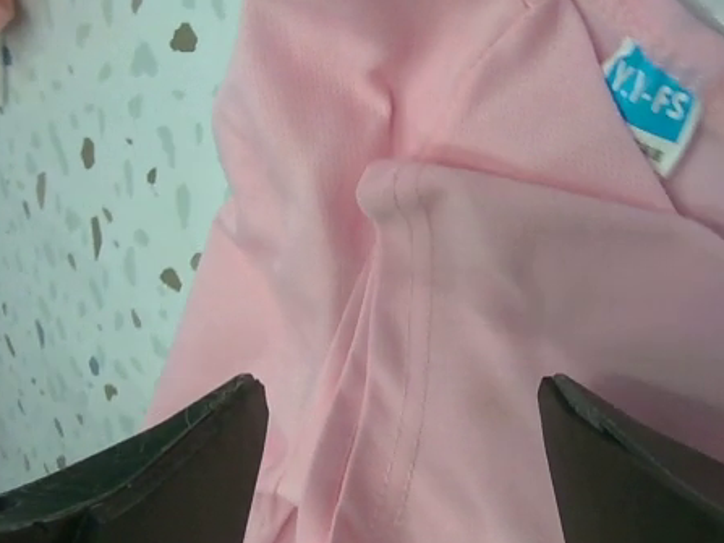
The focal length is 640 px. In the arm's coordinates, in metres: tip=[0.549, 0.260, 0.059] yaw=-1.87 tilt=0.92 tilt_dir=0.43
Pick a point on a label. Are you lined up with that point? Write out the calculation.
Label: at (658, 107)
Where the gripper would land, going straight down: (454, 363)
Offset right in the picture ≈ 0.043 m
Offset up in the picture ≈ 0.061 m
Picture right, in the arm's axes = (cos(yaw), sin(yaw)) = (cos(-1.87), sin(-1.87)) = (-0.295, -0.956)
Picture up, in the arm's axes = (-sin(yaw), cos(yaw)) = (0.956, -0.295)
Move = offset right × picture right + offset up × picture up = 0.043 × (-0.295, -0.956) + 0.061 × (0.956, -0.295) = (0.046, -0.059) m
Target = tip + move = (0.549, 0.260) + (0.046, -0.059) = (0.595, 0.201) m
Distance to move = √(0.046² + (-0.059)²) = 0.075 m
Lined up (within 0.02 m)? 0.075 ≥ 0.02, so no
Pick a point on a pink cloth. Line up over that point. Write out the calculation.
Pink cloth: at (449, 229)
Where the gripper would land, going straight down: (454, 363)
Offset right in the picture ≈ 0.000 m
Offset up in the picture ≈ 0.034 m
Picture right, in the arm's axes = (cos(yaw), sin(yaw)) = (cos(-1.87), sin(-1.87)) = (-0.295, -0.956)
Picture up, in the arm's axes = (-sin(yaw), cos(yaw)) = (0.956, -0.295)
Move = offset right × picture right + offset up × picture up = 0.000 × (-0.295, -0.956) + 0.034 × (0.956, -0.295) = (0.033, -0.010) m
Target = tip + move = (0.549, 0.260) + (0.033, -0.010) = (0.582, 0.250) m
Distance to move = √(0.033² + (-0.010)²) = 0.034 m
Lined up before the move (within 0.02 m)? 0.034 ≥ 0.02, so no
